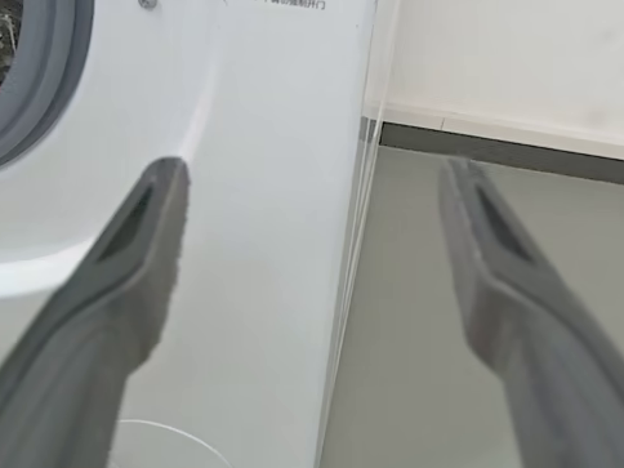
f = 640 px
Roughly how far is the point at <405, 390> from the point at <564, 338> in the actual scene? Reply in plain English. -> roughly 62.6 cm
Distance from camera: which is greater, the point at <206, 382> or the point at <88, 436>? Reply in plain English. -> The point at <206, 382> is more distant.
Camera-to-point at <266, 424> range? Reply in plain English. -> Its depth is about 45.7 cm.
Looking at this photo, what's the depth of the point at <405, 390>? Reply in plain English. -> Its depth is about 68.4 cm.
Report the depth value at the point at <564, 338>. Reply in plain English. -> Roughly 7.8 cm from the viewpoint.
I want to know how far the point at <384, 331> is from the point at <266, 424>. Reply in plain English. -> Around 30.3 cm, point to point.
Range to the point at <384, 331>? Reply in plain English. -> The point at <384, 331> sits about 73.7 cm away.
